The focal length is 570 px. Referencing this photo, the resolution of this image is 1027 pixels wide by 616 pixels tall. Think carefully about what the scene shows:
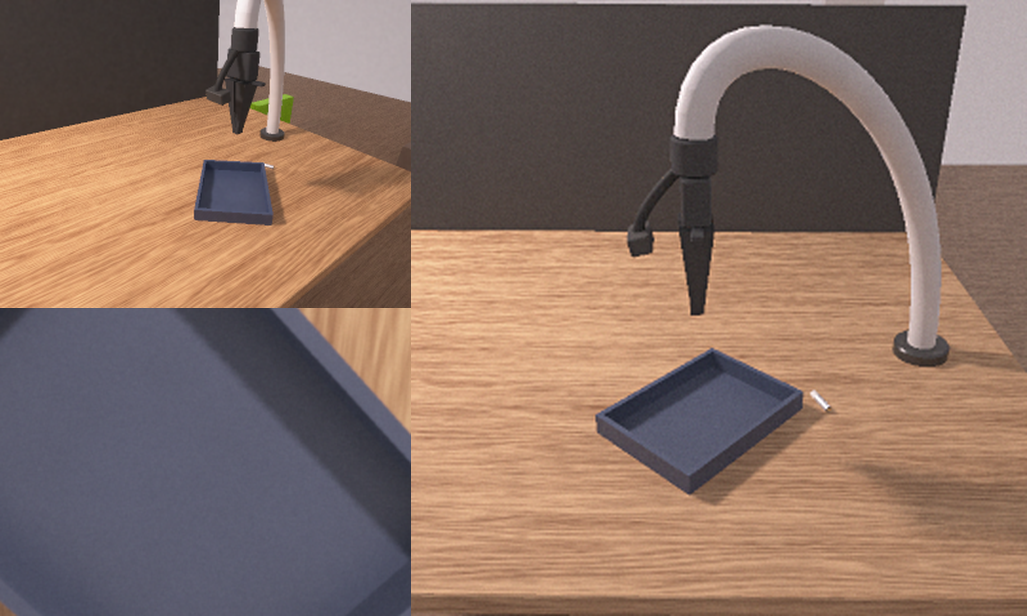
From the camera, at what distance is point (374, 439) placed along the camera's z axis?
0.906 ft

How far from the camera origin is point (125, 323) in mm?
255

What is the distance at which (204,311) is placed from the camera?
0.26 meters

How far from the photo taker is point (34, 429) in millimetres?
262
